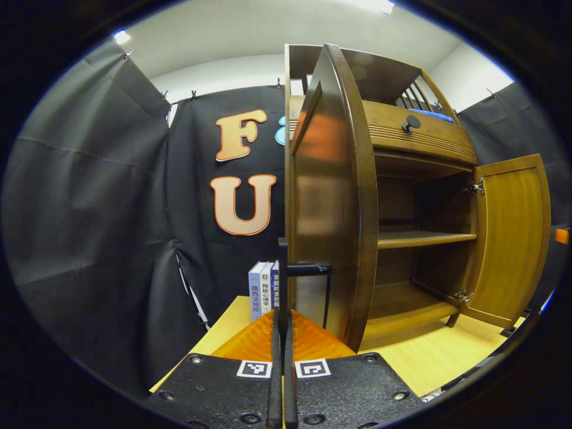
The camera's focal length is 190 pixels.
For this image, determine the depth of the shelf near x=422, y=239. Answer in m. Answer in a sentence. Along the camera's viewing axis, the shelf near x=422, y=239 is 0.370m out.
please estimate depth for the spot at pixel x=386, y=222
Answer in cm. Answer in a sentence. In camera coordinates, the spot at pixel x=386, y=222 has a depth of 68.7cm.
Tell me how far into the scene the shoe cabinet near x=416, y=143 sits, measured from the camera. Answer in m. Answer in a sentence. The range from the camera to the shoe cabinet near x=416, y=143 is 0.350m.
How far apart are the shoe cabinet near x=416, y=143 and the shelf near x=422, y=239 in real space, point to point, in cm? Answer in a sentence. The shelf near x=422, y=239 lies at a distance from the shoe cabinet near x=416, y=143 of about 26.1cm.
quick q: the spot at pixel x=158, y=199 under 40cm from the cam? No.
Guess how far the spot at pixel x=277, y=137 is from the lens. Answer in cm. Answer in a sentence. The spot at pixel x=277, y=137 sits 88.8cm from the camera.
